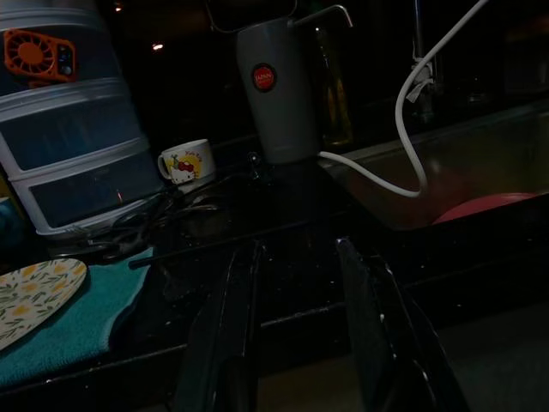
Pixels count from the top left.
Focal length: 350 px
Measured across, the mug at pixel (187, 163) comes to 7.9 centimeters.
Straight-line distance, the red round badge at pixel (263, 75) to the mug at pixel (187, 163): 20.6 centimeters.
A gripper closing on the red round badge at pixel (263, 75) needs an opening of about 4.2 centimeters.
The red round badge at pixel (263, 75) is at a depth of 61.3 centimeters.
